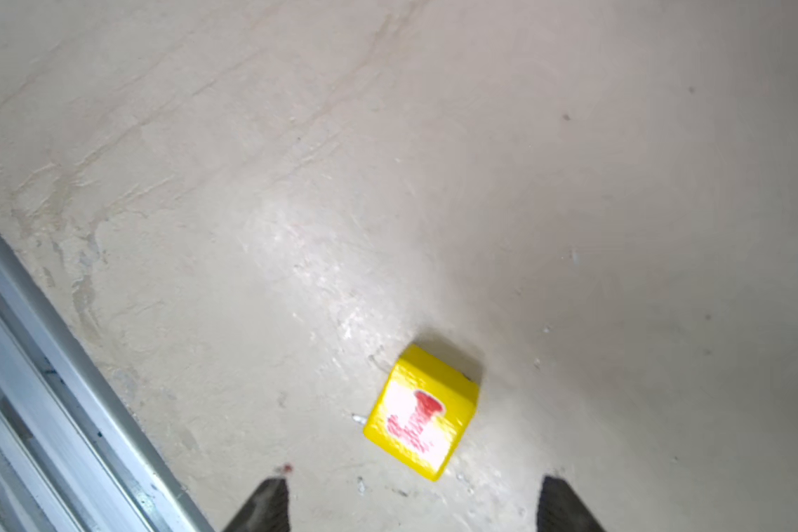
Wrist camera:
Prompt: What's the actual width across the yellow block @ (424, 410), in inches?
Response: around 1.1 inches

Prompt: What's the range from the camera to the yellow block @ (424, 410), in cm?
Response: around 15.2 centimeters

